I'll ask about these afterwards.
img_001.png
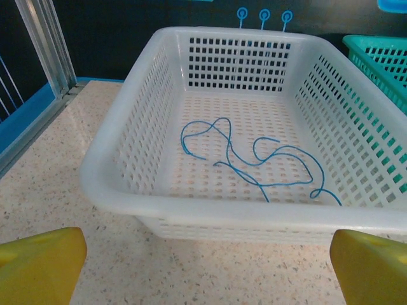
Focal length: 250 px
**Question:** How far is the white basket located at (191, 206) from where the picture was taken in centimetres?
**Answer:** In camera coordinates, the white basket located at (191, 206) has a depth of 14.2 cm.

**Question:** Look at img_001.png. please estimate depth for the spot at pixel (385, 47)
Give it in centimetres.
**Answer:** The spot at pixel (385, 47) sits 40.4 cm from the camera.

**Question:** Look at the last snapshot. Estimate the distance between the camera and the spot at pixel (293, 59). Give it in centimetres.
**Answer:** Looking through the camera, the spot at pixel (293, 59) is about 40.3 cm away.

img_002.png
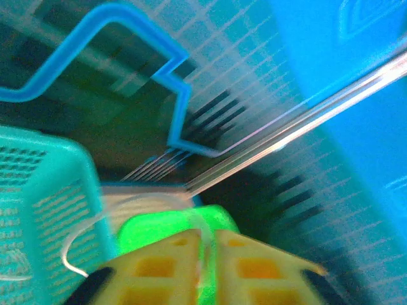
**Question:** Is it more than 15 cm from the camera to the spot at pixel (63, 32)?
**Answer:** yes

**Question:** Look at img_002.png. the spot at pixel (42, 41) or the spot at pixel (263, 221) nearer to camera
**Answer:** Between the spot at pixel (263, 221) and the spot at pixel (42, 41), the nearer to the camera turns out to be the spot at pixel (42, 41).

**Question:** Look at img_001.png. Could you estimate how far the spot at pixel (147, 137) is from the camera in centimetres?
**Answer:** The camera's distance to the spot at pixel (147, 137) comes out to 25.9 cm.

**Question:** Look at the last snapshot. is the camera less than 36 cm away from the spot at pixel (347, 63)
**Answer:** no

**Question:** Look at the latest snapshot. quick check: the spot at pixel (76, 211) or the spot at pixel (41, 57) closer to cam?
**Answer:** Looking at the spot at pixel (76, 211) and the spot at pixel (41, 57), what sits nearer the lens is the spot at pixel (41, 57).

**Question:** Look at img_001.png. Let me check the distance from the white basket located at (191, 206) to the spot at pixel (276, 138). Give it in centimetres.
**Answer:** The white basket located at (191, 206) and the spot at pixel (276, 138) sit about 24.1 cm from each other.

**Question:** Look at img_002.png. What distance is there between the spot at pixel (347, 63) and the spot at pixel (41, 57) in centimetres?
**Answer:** The estimated distance from the spot at pixel (41, 57) to the spot at pixel (347, 63) is 51.8 cm.

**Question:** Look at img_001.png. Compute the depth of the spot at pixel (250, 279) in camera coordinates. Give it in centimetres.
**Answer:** Relative to the camera, the spot at pixel (250, 279) sits at a depth of 21.4 cm.

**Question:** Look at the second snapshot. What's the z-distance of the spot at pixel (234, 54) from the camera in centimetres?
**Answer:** In camera coordinates, the spot at pixel (234, 54) has a depth of 32.8 cm.

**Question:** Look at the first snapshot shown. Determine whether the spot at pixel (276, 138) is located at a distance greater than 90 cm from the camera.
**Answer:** no

